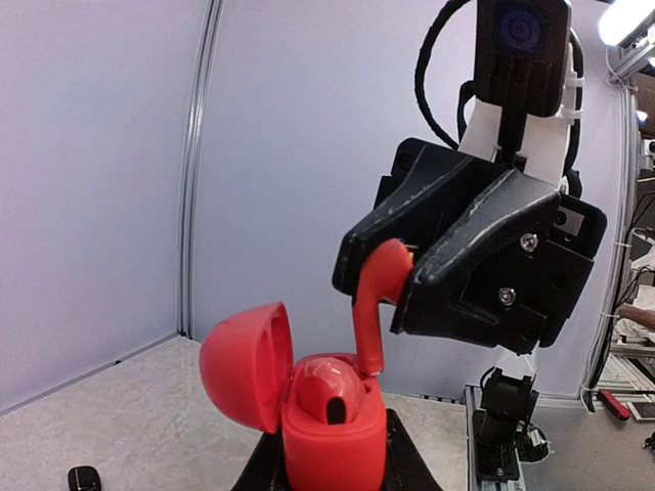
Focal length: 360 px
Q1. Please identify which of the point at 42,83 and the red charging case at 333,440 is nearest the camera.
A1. Comparing how far the point at 42,83 and the red charging case at 333,440 are from the camera, the nearer is the red charging case at 333,440.

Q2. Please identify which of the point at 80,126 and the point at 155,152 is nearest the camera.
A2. Comparing how far the point at 80,126 and the point at 155,152 are from the camera, the nearer is the point at 80,126.

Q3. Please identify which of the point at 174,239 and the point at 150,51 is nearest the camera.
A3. Comparing how far the point at 174,239 and the point at 150,51 are from the camera, the nearer is the point at 150,51.

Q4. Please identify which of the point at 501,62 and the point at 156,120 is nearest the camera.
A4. Comparing how far the point at 501,62 and the point at 156,120 are from the camera, the nearer is the point at 501,62.

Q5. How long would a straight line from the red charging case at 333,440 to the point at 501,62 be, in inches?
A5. The distance from the red charging case at 333,440 to the point at 501,62 is 5.1in.

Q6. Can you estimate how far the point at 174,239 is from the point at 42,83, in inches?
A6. From the point at 42,83 to the point at 174,239 it is 20.4in.

